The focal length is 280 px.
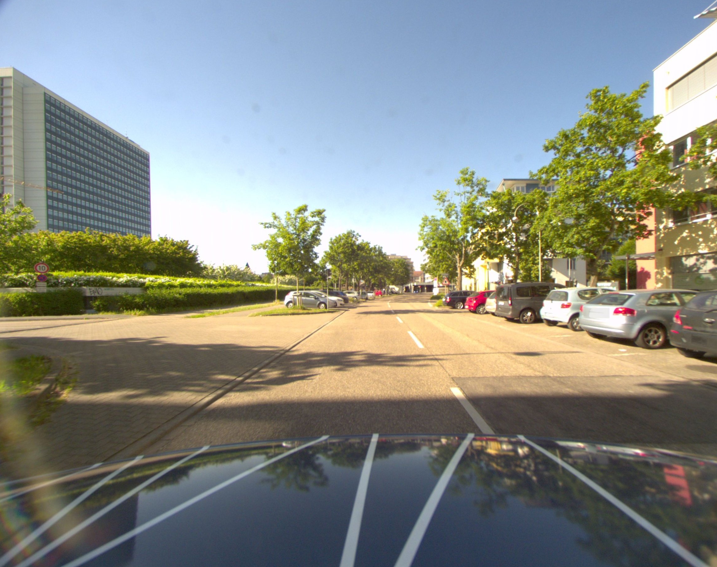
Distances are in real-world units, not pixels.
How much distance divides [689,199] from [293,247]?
21.1 metres

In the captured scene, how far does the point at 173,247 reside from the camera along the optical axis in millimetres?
37950

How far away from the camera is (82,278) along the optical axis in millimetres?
20474

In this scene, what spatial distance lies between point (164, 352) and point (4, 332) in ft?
28.2

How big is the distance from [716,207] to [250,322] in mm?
24655

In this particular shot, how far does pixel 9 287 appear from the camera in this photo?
753 inches

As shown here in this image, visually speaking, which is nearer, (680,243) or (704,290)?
(704,290)

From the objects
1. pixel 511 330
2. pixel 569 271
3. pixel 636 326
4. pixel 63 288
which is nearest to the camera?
pixel 636 326

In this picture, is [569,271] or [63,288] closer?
[63,288]

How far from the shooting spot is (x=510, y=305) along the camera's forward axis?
1174 cm

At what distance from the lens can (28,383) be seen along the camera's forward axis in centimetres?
487

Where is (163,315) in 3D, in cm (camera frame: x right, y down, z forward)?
(-1113, 189, 1693)

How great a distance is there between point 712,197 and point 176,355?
25.6m

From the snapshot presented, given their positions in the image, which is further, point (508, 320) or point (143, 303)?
point (143, 303)

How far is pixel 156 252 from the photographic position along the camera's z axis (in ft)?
115

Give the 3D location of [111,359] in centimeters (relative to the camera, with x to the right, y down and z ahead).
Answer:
(-565, 175, 683)

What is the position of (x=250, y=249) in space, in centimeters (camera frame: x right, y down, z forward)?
(-673, -213, 1839)

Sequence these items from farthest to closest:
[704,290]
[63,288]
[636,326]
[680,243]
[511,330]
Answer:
[63,288] > [680,243] > [704,290] > [511,330] > [636,326]

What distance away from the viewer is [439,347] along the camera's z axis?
8397 millimetres

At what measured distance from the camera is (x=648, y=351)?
621 cm

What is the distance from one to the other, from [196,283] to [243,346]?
23506 mm

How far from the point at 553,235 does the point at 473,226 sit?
26.5 feet

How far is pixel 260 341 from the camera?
9.59 m
